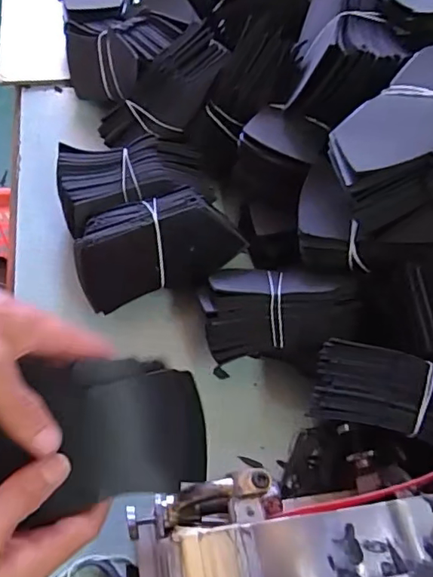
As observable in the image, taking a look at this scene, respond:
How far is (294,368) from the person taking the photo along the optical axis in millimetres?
501

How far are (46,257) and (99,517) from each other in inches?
12.40

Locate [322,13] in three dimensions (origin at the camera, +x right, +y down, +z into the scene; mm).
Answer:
(94, -252, 508)

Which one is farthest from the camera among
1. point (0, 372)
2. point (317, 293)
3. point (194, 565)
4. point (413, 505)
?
point (317, 293)

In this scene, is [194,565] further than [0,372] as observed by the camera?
Yes

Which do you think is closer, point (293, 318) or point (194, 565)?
point (194, 565)

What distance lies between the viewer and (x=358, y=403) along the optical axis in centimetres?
39.8

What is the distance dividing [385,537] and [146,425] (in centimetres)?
14.8

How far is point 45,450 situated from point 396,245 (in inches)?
11.88

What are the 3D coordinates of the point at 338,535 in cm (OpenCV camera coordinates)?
(6.6, 13.9, 30.4)

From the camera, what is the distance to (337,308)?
1.461 ft

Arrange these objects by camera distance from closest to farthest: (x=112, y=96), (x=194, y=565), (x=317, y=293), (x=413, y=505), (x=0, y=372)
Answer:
(x=0, y=372) → (x=194, y=565) → (x=413, y=505) → (x=317, y=293) → (x=112, y=96)

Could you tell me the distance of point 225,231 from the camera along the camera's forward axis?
0.477 m

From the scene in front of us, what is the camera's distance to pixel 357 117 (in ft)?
1.409

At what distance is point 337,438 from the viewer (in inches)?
18.45

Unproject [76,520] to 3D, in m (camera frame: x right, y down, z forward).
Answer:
(-0.082, 0.135, 0.295)

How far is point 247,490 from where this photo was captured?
1.062ft

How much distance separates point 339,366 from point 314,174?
0.564 feet

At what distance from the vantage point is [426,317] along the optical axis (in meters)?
0.395

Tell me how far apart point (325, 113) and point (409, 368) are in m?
0.243

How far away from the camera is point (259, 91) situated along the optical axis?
1.719 feet

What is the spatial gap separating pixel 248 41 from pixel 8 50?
32.3 centimetres

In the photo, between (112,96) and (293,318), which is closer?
(293,318)
